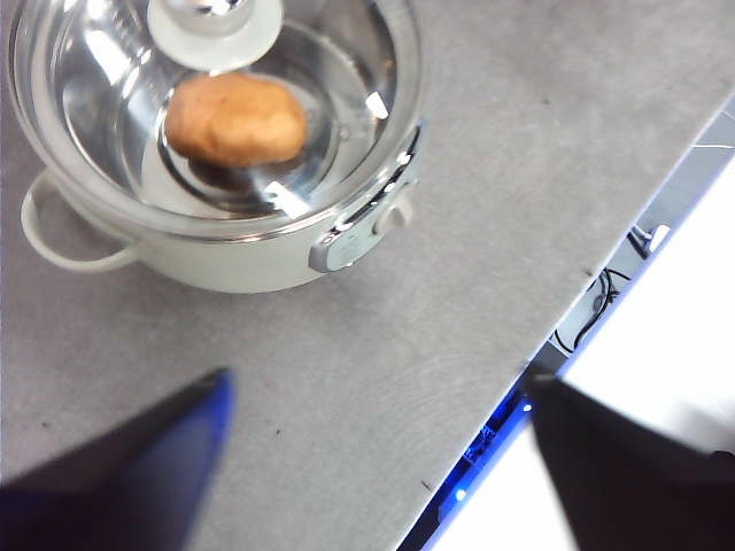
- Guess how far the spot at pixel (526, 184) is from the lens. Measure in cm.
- ~46.2 cm
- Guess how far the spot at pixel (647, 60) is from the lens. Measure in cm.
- ~50.4 cm
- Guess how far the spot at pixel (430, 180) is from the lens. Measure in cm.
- ~45.6 cm
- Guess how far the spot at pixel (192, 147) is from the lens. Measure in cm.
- ~35.0 cm
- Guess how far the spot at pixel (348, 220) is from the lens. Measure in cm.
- ~31.8 cm
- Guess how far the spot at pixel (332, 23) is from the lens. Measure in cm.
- ~40.0 cm
